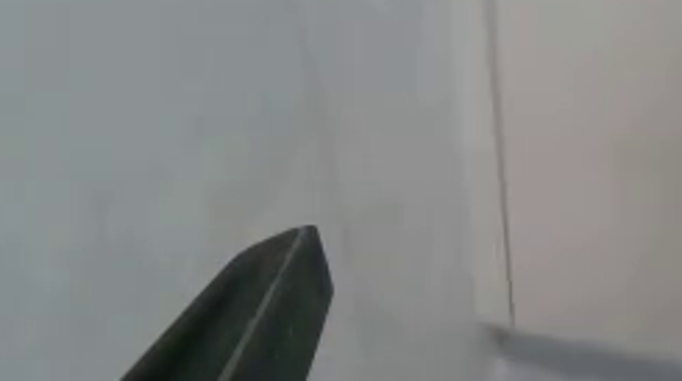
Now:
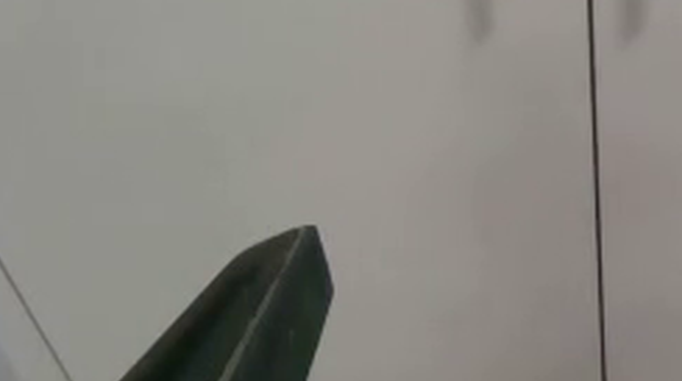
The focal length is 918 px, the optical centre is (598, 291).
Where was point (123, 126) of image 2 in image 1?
[654, 41]
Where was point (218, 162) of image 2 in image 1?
out of view
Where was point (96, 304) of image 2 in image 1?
[568, 172]
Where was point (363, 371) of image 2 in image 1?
out of view
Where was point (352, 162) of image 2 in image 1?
out of view
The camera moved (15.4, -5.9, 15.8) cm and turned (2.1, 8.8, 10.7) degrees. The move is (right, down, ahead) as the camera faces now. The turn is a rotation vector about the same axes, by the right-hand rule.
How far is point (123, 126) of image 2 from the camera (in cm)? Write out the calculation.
Same point in image 1: (654, 41)
Lens distortion: small
With the camera's turn undone = (654, 41) rotated by (-2.1, -8.8, -10.7) degrees = (469, 82)
Parallax in x = 469 − 123 = 346 px
Pixels from centre = 469 − 598 = -129 px
Depth = (focal length × move right − pixels from centre × move ahead) / parallax = (918 × 15.4 − (-129) × 15.8) / 346 = (14137.2 − (-2038.2)) / 346 = 16175.4 / 346 = 46.7 cm
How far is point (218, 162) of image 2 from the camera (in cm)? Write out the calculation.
Same point in image 1: out of view, so can't triangulate
Depth ≈ 47.8 cm
